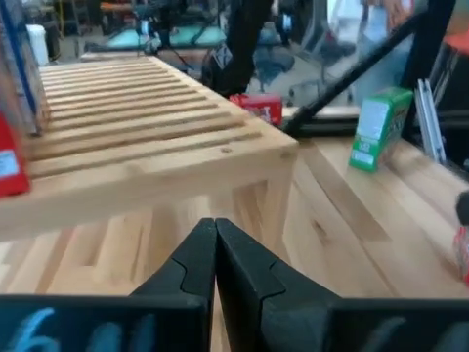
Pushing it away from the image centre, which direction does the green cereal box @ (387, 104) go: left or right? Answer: right
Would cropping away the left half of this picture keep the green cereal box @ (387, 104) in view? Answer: yes
